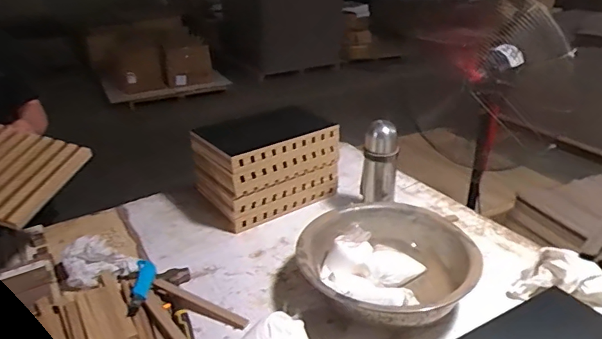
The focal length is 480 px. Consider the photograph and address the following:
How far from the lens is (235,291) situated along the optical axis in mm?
1021

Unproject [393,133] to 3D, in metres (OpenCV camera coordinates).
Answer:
(0.223, -0.088, 1.161)

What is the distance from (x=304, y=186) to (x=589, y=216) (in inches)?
40.90

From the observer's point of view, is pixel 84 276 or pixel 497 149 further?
pixel 497 149

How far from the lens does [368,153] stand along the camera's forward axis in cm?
117.6

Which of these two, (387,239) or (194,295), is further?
(387,239)

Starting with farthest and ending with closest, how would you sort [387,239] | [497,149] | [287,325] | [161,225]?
[497,149] > [161,225] > [387,239] > [287,325]

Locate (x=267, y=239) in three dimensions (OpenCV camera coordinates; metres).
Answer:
(-0.083, 0.173, 1.178)

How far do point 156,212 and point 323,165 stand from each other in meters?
0.47

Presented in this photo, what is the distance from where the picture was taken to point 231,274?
107.3cm

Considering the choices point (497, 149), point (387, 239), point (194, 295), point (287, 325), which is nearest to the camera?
point (287, 325)

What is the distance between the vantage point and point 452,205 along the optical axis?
4.254ft

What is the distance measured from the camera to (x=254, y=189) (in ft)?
3.89

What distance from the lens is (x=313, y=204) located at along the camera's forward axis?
1315 millimetres

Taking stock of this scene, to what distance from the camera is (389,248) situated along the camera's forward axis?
42.58 inches

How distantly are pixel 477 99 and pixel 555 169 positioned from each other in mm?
497

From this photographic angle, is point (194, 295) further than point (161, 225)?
No

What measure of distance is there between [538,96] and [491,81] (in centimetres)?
20.7

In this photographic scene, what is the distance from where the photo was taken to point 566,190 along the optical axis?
180.0cm

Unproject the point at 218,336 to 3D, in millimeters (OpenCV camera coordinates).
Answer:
(-158, 320, 918)

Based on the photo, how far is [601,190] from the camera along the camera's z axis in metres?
1.81

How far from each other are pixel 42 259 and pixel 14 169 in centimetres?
23.2

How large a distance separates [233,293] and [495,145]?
1.29 meters
